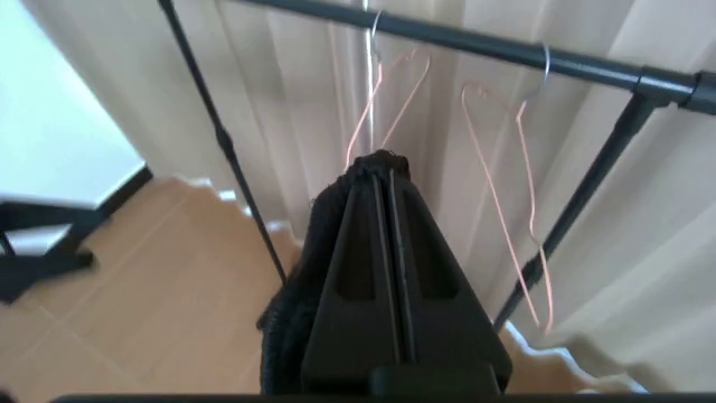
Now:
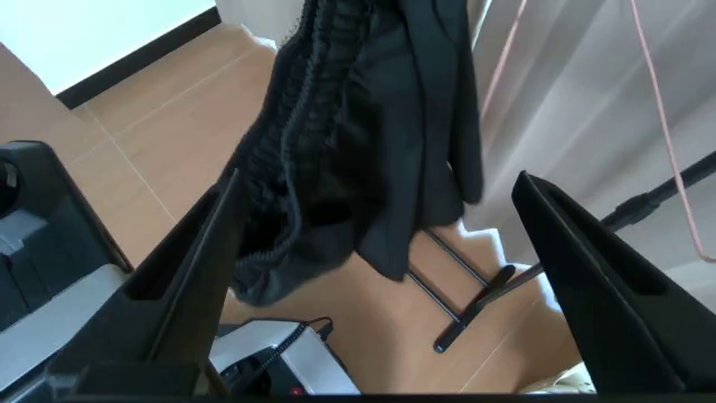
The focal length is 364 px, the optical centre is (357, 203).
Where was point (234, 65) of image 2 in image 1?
[174, 213]
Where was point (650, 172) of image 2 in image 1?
[545, 224]
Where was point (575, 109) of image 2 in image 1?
[470, 189]
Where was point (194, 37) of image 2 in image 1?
[130, 197]
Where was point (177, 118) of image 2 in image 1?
[127, 280]
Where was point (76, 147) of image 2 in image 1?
[21, 343]
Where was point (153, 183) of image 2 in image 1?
[114, 355]
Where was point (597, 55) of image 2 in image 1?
[466, 152]
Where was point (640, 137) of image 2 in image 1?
[524, 201]
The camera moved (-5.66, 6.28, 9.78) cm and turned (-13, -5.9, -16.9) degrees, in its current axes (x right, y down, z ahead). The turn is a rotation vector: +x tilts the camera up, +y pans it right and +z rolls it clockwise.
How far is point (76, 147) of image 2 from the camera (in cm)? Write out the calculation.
Match in image 1: (21, 343)
Lens distortion: too large to triangulate
Estimated depth ≈ 154.9 cm
